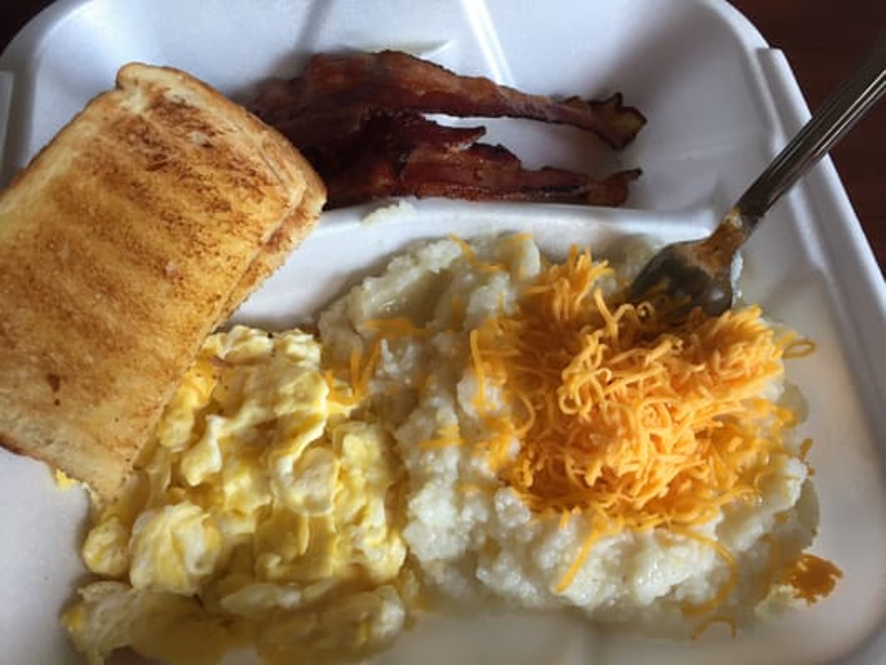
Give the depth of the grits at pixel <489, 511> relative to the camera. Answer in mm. Close to 299 mm.
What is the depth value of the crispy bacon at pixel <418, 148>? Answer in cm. The crispy bacon at pixel <418, 148> sits about 34.5 cm away.
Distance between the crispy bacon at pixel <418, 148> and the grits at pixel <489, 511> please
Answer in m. Approximately 0.108 m.
